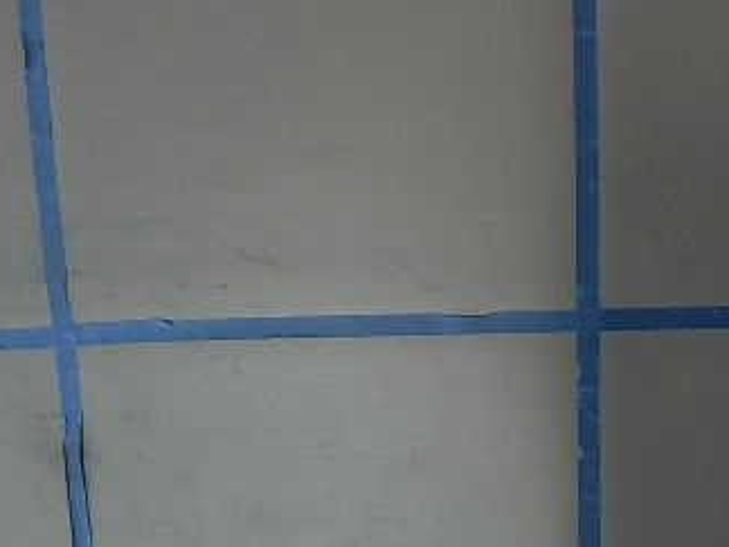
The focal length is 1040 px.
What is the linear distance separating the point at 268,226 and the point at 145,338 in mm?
79

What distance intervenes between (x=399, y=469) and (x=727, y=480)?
14.6cm

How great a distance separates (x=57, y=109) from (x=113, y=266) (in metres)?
0.07

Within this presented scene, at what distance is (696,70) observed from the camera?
0.43 metres

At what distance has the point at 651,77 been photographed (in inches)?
17.20

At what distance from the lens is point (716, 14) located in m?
0.43

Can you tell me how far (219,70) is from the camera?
0.46 metres

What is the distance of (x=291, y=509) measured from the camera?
482mm

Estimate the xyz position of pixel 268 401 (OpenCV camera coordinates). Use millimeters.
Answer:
(-44, 59, 477)

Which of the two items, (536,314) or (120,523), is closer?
(536,314)

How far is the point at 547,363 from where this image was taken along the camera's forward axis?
45.8 cm

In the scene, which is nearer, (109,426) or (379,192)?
(379,192)

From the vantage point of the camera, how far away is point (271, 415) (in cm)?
47.8

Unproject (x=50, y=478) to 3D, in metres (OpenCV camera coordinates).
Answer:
(-0.150, 0.098, 0.496)

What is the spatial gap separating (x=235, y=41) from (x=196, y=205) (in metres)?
0.07

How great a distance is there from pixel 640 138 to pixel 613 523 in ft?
0.56

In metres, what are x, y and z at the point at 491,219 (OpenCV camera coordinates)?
(0.055, -0.023, 0.453)

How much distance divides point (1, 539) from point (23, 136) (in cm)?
19.4

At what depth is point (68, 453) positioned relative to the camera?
0.49 metres

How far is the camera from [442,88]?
0.45 metres
